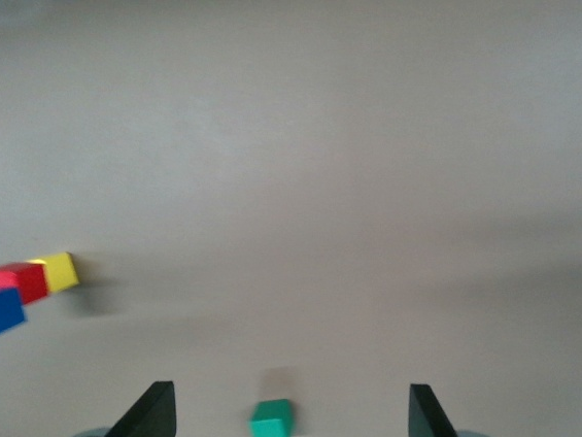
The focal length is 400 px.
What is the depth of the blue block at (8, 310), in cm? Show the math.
True size ≈ 5.0 cm
Edge pixels: (8, 289), (8, 329)
Size in the image = 329 - 289 = 40 px
Depth = focal length × true size / size in the image = 400 × 5.0 / 40 = 50.0 cm
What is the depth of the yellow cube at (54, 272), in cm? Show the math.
True size ≈ 5.2 cm
Edge pixels: (49, 256), (60, 290)
Size in the image = √((60 - 49)² + (290 - 256)²) = 36 px
Depth = focal length × true size / size in the image = 400 × 5.2 / 36 = 57.8 cm
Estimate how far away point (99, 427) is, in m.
0.662
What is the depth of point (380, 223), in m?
0.534
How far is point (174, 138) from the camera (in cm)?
53.9
